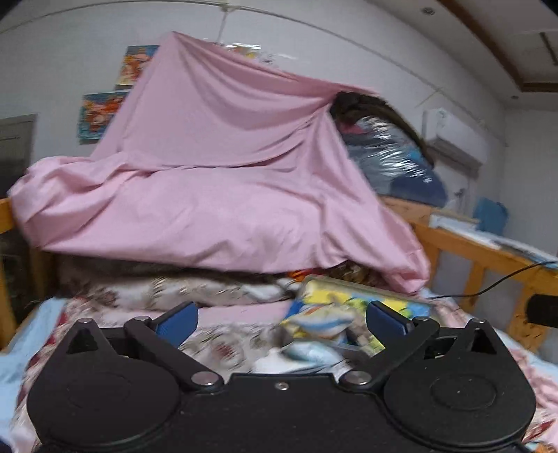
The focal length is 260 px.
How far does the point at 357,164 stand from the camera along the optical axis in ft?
3.955

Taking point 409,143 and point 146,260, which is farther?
point 409,143

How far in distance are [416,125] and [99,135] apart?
2118 millimetres

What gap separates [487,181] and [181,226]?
9.285ft

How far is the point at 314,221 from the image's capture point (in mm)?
737

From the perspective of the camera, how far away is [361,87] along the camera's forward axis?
1.243m

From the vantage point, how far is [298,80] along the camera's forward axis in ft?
4.026

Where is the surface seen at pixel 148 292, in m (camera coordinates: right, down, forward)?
(-0.286, 0.108, 0.506)

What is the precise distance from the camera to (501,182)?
212.7 cm

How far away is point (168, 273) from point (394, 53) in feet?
6.889

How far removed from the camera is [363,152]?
1208mm

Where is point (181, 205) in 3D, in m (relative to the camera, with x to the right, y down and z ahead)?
(-0.229, -0.086, 0.567)

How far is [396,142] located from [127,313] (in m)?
1.317

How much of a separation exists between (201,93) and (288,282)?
1.120m

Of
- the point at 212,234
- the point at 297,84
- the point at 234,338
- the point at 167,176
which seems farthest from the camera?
the point at 297,84

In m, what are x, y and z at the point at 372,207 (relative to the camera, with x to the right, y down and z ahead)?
(0.367, -0.143, 1.011)

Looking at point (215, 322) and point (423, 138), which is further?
point (423, 138)

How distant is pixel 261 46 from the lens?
1.270 m

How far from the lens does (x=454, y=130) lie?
1.573 meters

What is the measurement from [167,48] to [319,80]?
889 mm

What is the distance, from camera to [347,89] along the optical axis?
1.257 meters

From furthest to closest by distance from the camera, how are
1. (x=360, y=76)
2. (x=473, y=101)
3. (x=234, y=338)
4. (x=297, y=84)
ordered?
1. (x=473, y=101)
2. (x=360, y=76)
3. (x=297, y=84)
4. (x=234, y=338)

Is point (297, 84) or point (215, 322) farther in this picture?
point (297, 84)
